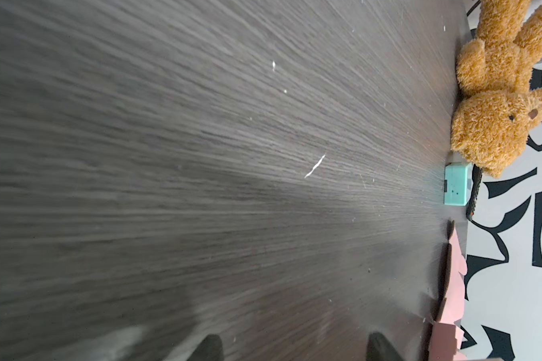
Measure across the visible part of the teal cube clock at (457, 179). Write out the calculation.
True span: about 6.3 cm
Edge pixels: (456, 205), (458, 163)
Span in pixels = sqrt((458 - 456)^2 + (205 - 163)^2) = 42 px
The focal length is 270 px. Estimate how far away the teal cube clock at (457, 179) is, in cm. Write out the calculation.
Distance from the camera = focal length * true span / span in pixels = 270 * 6.3 / 42 = 40.5 cm
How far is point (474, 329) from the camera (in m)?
0.710
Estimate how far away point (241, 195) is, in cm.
11.8
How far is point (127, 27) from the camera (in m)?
0.081
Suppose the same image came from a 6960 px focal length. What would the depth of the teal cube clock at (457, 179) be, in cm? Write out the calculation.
Distance from the camera = focal length * true span / span in pixels = 6960 * 6.3 / 42 = 1044.0 cm
